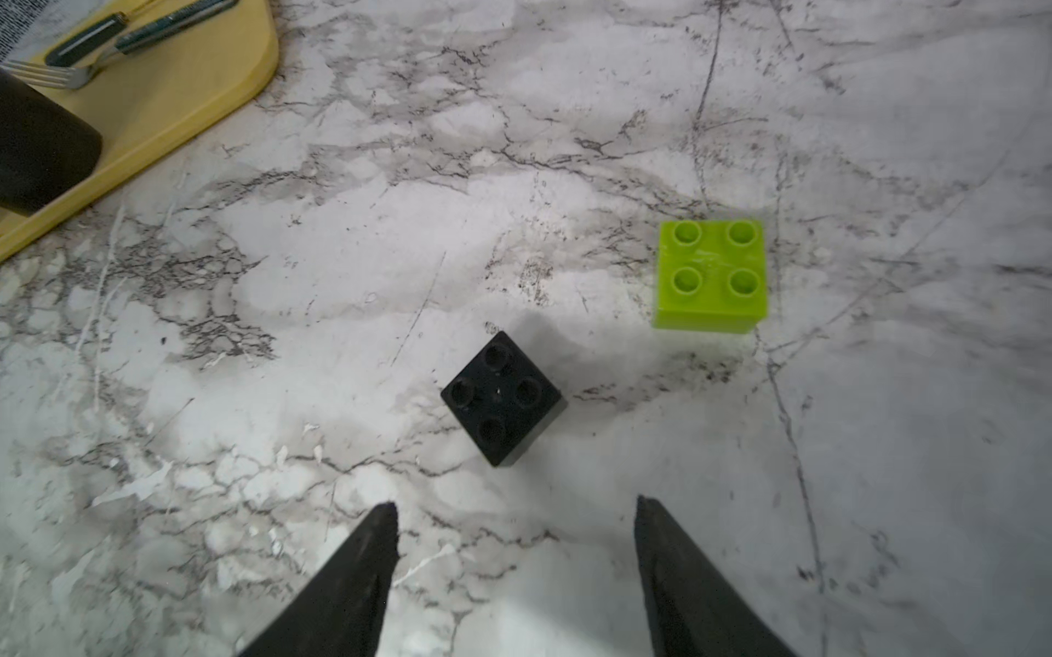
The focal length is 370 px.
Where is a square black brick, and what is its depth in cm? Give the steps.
Position in the image: (506, 402)
Opposite edges: (467, 364), (535, 438)
Apparent span = √((535 − 467)² + (438 − 364)²) = 100 px
Actual span ≈ 3.3 cm
Distance from the camera = focal length × actual span / apparent span = 370 × 3.3 / 100 = 12.2 cm
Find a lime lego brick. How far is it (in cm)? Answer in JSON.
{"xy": [710, 254], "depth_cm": 12.1}
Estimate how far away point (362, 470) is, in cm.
15.0
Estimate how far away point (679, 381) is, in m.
0.130
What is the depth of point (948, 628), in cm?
9.5
